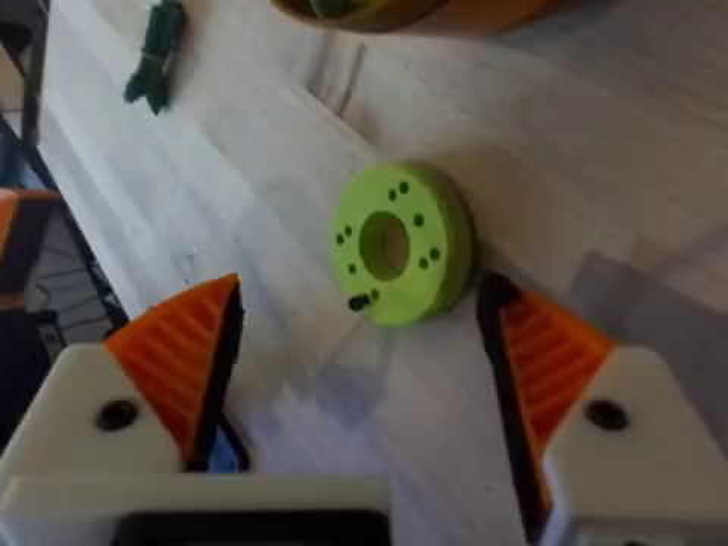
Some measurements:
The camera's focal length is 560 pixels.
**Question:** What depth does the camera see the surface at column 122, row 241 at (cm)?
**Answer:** 60.8 cm.

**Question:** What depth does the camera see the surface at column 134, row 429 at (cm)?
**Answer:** 14.0 cm.

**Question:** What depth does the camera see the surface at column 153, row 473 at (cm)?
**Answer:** 12.6 cm.

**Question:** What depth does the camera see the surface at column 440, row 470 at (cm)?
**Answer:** 31.0 cm.

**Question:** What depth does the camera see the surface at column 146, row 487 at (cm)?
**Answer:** 12.0 cm.

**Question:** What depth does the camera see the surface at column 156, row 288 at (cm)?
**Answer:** 55.3 cm.

